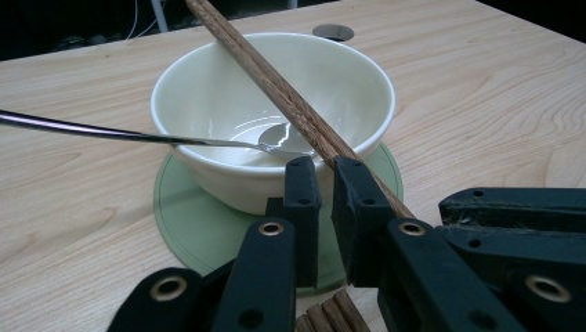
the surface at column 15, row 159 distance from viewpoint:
7.8 in
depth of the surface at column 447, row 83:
12.2 in
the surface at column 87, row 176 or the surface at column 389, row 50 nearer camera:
the surface at column 87, row 176
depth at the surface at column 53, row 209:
7.0 in
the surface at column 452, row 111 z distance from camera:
10.8 in
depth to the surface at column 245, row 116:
9.1 in
